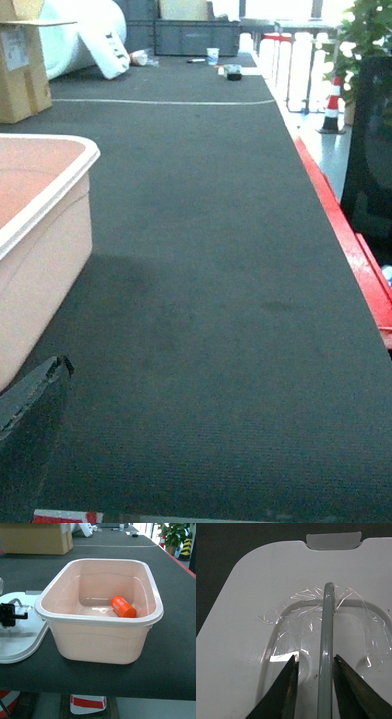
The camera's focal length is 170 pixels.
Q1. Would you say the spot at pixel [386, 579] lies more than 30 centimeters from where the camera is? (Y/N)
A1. N

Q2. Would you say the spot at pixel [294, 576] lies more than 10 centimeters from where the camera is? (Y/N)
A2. Y

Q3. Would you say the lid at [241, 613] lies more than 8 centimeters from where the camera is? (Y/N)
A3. Y

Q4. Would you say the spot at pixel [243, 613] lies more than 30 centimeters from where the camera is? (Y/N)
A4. N

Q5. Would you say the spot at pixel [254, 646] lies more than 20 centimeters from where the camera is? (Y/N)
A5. N

